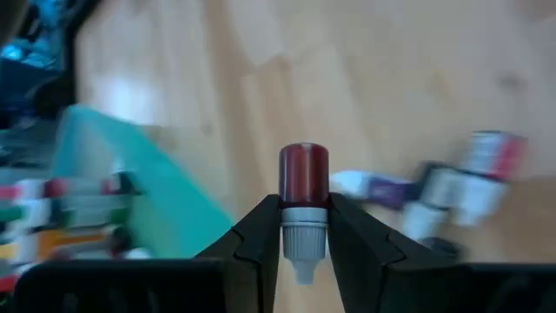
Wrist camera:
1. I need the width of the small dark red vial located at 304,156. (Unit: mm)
17 mm
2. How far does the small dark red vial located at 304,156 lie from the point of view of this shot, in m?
0.100 m
